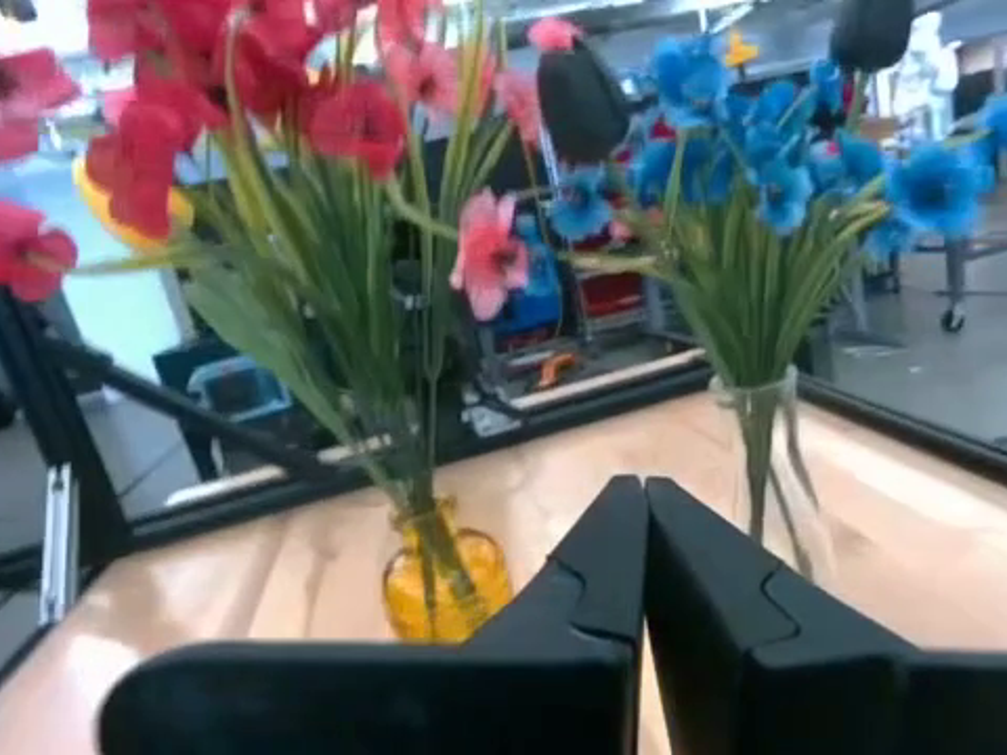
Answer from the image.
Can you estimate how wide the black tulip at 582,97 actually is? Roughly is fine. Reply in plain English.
Approximately 0.03 m.
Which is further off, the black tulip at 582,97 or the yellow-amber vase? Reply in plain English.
The yellow-amber vase sits farther back.
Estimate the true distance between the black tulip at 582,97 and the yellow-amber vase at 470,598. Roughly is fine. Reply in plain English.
Best guess: 0.23 m.
